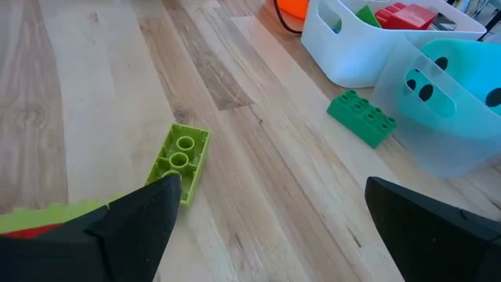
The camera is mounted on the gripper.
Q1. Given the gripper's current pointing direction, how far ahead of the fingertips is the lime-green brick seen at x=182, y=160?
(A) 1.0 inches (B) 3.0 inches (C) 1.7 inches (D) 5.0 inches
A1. (B)

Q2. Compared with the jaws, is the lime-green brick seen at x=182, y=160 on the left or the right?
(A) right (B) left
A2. (B)

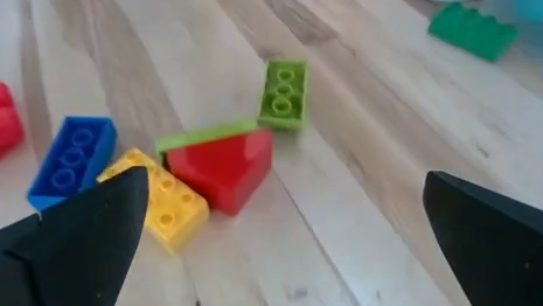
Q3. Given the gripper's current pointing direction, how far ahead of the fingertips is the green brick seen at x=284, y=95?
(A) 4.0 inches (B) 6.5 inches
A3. (B)

